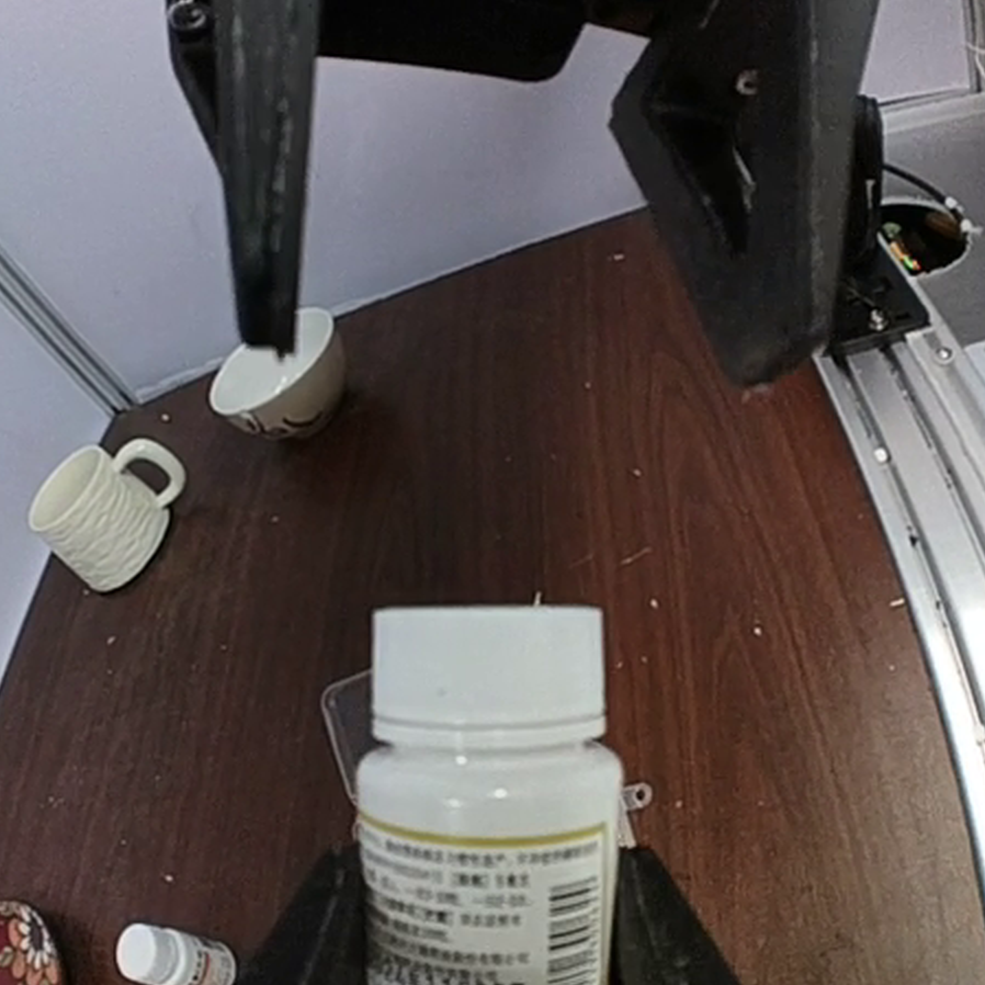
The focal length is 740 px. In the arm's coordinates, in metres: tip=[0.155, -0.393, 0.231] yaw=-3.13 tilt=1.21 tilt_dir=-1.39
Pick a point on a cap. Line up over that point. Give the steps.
Cap: at (507, 672)
Spot straight below the gripper: (489, 886)
Gap right in the image ~ 0.017 m
Gap up in the image ~ 0.015 m
Image right, in the arm's axes = (cos(yaw), sin(yaw)) = (cos(-3.13), sin(-3.13)) = (-1.000, -0.012)
Image up, in the arm's axes = (-sin(yaw), cos(yaw)) = (0.012, -1.000)
Move = gap right * image right + gap up * image up = 0.017 * (-1.000, -0.012) + 0.015 * (0.012, -1.000) = (-0.017, -0.015) m
Goal = tip + move = (0.155, -0.393) + (-0.017, -0.015) = (0.138, -0.408) m
Length of the move = sqrt((-0.017)**2 + (-0.015)**2) = 0.023 m
Lined up already (within 0.02 m)? 0.023 >= 0.02, so no
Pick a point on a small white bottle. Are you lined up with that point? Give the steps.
Small white bottle: at (170, 961)
Spot straight below the gripper: (489, 886)
Gap right in the image ~ -0.241 m
Gap up in the image ~ 0.009 m (measured parallel to the ground, though from here the point appears below the landing spot)
Image right, in the arm's axes = (cos(yaw), sin(yaw)) = (cos(-3.13), sin(-3.13)) = (-1.000, -0.012)
Image up, in the arm's axes = (-sin(yaw), cos(yaw)) = (0.012, -1.000)
Move = gap right * image right + gap up * image up = -0.241 * (-1.000, -0.012) + 0.009 * (0.012, -1.000) = (0.241, -0.006) m
Goal = tip + move = (0.155, -0.393) + (0.241, -0.006) = (0.396, -0.399) m
Length of the move = sqrt(0.241**2 + (-0.006)**2) = 0.241 m
Lined up (within 0.02 m)? 0.241 >= 0.02, so no
